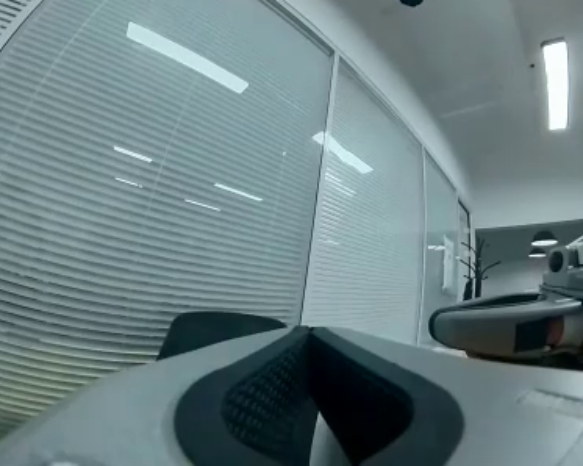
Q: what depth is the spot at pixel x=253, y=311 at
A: 70.8cm
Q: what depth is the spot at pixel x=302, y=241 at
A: 83.7cm
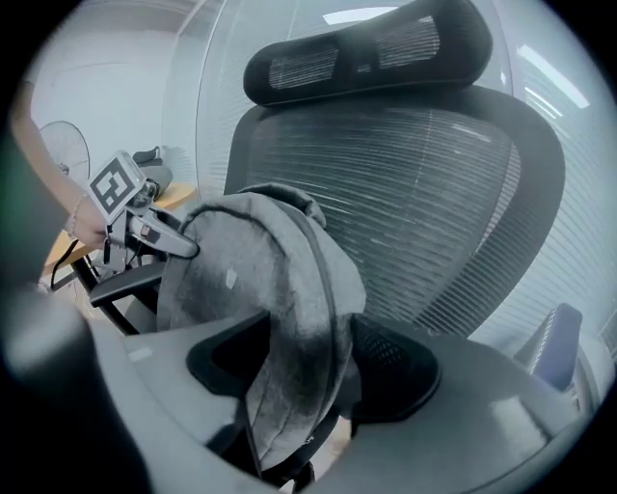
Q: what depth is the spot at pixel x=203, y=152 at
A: 53.5cm
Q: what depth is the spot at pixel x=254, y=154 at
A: 29.0cm
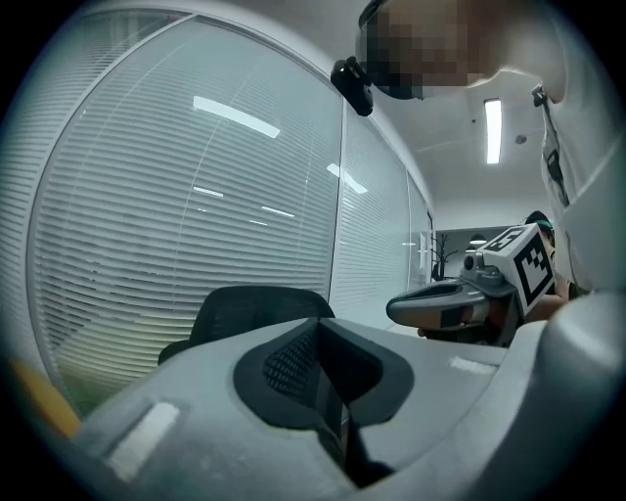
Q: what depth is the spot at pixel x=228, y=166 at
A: 37.2cm
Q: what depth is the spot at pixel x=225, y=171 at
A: 36.8cm
